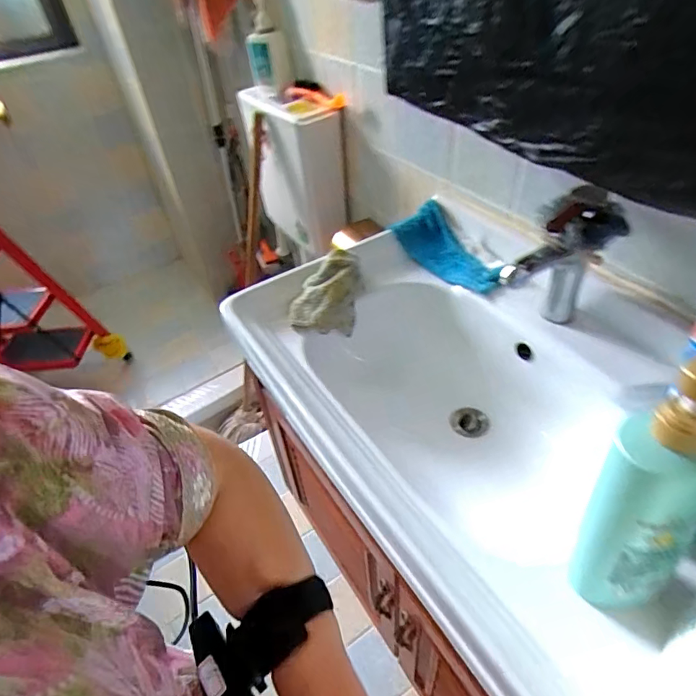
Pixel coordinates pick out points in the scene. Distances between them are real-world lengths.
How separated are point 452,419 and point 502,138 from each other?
42.8 cm

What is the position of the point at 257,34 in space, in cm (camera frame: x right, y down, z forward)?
(-20.6, -71.4, 107.2)

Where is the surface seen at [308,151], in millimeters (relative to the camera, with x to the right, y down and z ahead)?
(-100, -501, 1200)

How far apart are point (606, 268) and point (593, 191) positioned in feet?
0.395

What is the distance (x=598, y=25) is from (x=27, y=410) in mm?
516

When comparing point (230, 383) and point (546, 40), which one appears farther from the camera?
point (230, 383)

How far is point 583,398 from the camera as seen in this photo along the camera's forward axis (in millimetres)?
689

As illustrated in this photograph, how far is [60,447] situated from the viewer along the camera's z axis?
20.6 cm

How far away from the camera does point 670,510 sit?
0.342 meters

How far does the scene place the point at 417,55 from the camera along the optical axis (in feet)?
2.038

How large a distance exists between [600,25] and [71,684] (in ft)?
1.867

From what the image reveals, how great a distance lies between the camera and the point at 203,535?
0.325 m

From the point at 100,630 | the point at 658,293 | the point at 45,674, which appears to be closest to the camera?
the point at 45,674

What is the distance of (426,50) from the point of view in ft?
1.979

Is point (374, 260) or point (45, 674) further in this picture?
point (374, 260)

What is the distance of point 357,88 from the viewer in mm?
979

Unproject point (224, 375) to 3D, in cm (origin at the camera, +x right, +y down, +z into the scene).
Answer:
(-45.2, 9.9, 172.0)

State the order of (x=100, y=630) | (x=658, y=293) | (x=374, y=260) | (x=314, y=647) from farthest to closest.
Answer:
(x=374, y=260), (x=658, y=293), (x=314, y=647), (x=100, y=630)

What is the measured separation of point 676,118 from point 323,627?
48.8cm

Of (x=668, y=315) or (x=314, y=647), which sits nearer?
(x=314, y=647)

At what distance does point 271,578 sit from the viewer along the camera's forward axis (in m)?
0.307

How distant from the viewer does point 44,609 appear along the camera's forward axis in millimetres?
190

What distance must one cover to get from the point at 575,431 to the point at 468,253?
34.1 cm
